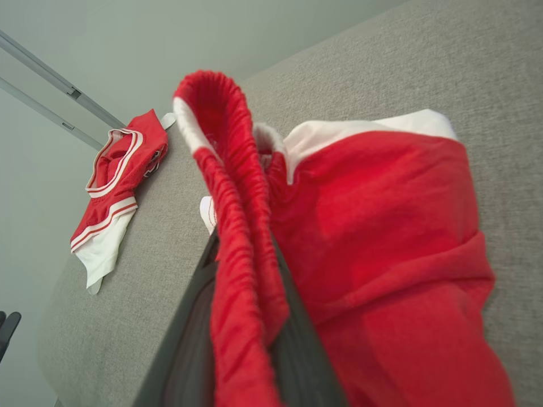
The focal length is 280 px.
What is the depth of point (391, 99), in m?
0.184
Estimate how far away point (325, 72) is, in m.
0.253
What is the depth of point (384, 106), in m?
0.184
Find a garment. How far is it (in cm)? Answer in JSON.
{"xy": [129, 157], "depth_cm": 38.2}
